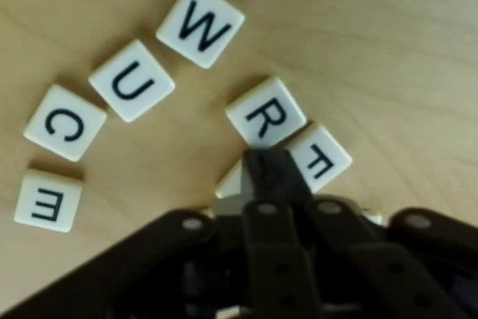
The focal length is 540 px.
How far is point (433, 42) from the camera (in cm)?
16.2
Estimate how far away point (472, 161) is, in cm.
18.1
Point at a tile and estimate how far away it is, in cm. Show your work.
Position in the image: (203, 21)
Edges: (172, 7), (227, 43)
Apparent span = sqrt((227 - 172)^2 + (43 - 7)^2) = 66 px
True span: about 1.9 cm
Depth = focal length * true span / apparent span = 540 * 1.9 / 66 = 15.5 cm
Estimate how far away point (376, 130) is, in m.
0.173
